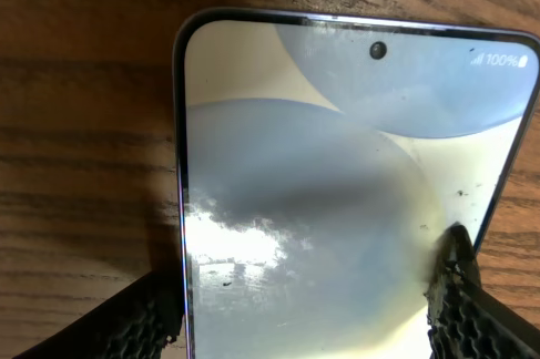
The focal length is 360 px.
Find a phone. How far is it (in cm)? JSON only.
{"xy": [354, 115], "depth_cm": 7.8}
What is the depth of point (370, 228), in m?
0.092
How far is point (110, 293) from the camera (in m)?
0.096
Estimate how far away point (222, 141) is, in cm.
7.8
